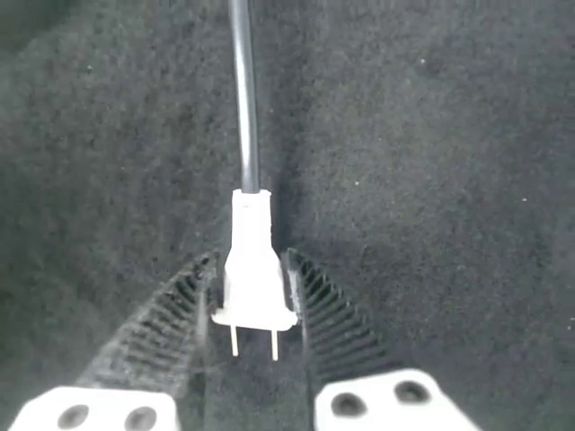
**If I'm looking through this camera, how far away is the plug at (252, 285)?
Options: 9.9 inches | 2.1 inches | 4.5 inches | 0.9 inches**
4.5 inches

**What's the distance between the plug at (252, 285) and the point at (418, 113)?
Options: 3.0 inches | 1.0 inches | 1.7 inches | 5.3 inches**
3.0 inches

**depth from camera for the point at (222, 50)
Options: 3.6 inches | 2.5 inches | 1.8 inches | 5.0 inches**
5.0 inches

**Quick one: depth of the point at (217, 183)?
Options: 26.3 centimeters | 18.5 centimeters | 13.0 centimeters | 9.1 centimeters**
13.0 centimeters

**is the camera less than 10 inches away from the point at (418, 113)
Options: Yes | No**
Yes

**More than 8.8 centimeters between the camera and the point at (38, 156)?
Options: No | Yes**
Yes

